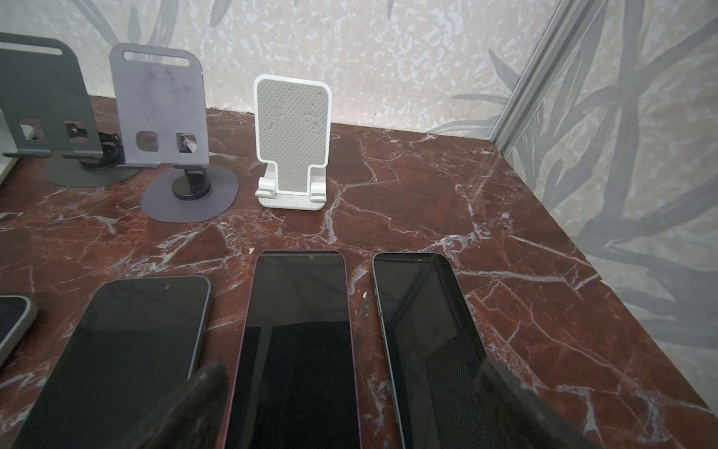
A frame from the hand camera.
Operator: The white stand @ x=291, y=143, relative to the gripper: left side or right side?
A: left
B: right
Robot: A
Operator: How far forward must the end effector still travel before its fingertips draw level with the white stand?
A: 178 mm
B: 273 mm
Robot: A
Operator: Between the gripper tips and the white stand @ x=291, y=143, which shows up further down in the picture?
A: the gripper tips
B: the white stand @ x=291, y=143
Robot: A
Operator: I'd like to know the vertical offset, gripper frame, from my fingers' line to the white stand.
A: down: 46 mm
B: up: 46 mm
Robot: B
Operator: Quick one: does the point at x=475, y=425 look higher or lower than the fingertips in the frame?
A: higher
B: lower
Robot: B
